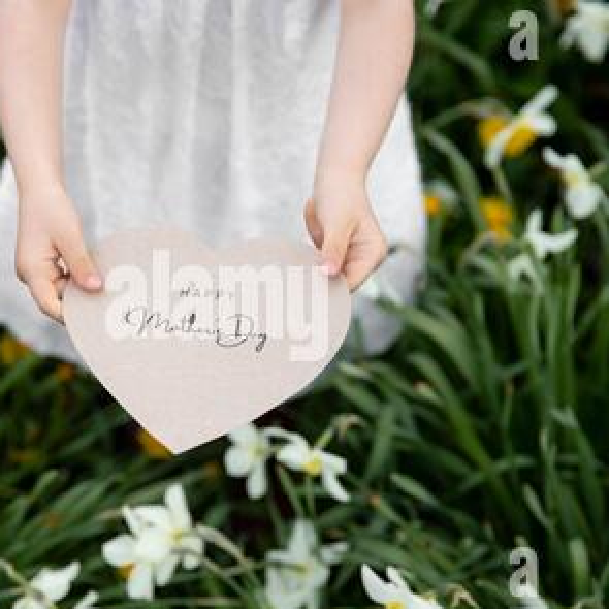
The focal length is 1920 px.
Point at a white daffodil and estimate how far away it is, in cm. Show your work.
Position in the image: (155, 543)
Opposite edges: (126, 593), (184, 498)
Apparent size = sqrt((184 - 126)^2 + (593 - 498)^2) = 111 px
True size: about 8.1 cm
Distance = focal length * true size / apparent size = 1920 * 8.1 / 111 = 140.1 cm
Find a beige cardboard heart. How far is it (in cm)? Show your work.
Position in the image: (205, 329)
Opposite edges: (71, 335), (347, 323)
Apparent size = sqrt((347 - 71)^2 + (335 - 323)^2) = 276 px
True size: about 16.5 cm
Distance = focal length * true size / apparent size = 1920 * 16.5 / 276 = 114.8 cm
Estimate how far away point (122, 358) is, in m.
1.148
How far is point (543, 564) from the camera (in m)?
1.504
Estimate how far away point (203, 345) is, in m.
1.145
